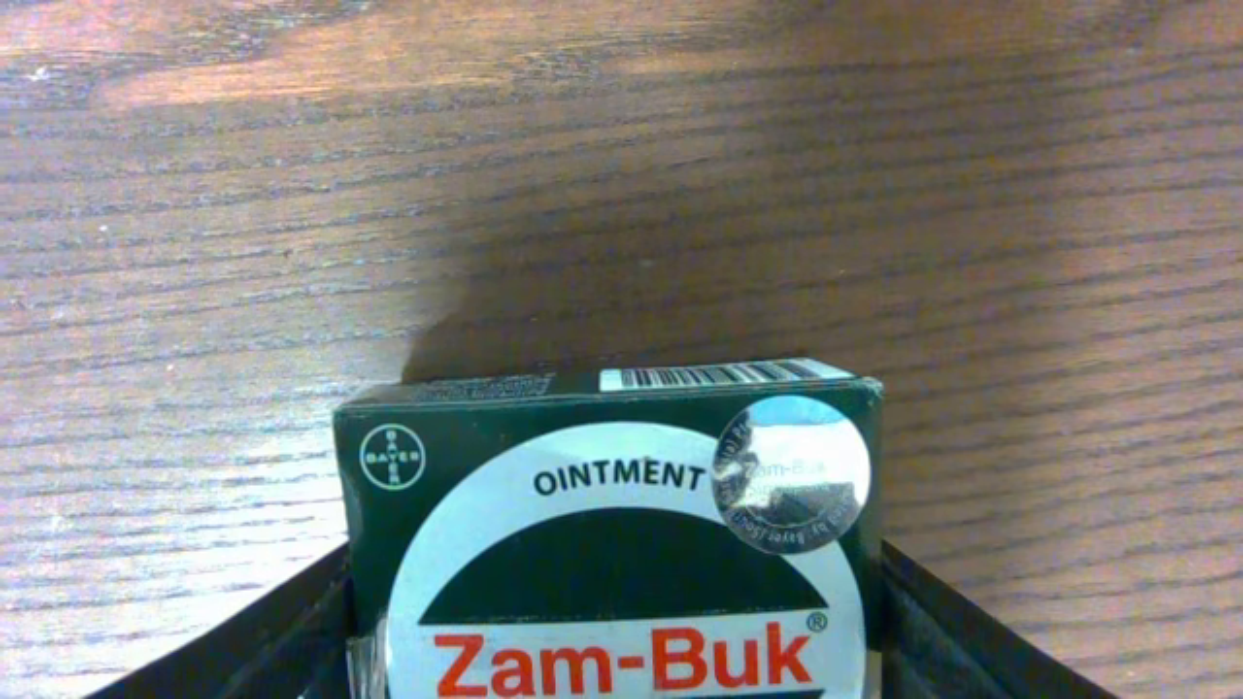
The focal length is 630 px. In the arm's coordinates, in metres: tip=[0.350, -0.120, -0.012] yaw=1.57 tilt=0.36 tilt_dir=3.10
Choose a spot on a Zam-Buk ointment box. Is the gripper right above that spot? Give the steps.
Zam-Buk ointment box: pixel (603, 484)
Where the gripper would land: (614, 577)
Gap right in the picture ≈ -0.002 m
Gap up in the picture ≈ 0.022 m
Picture right, in the arm's axes = (cos(yaw), sin(yaw)) = (cos(1.57), sin(1.57)) = (0.001, 1.000)
Picture up, in the arm's axes = (-sin(yaw), cos(yaw)) = (-1.000, 0.001)
Move = gap right × picture right + gap up × picture up = -0.002 × (0.001, 1.000) + 0.022 × (-1.000, 0.001) = (-0.022, -0.002) m
New position = tip + move = (0.350, -0.120) + (-0.022, -0.002) = (0.328, -0.122) m
Distance to move = √((-0.022)² + (-0.002)²) = 0.022 m
Lined up (within 0.02 m)? 0.022 ≥ 0.02, so no
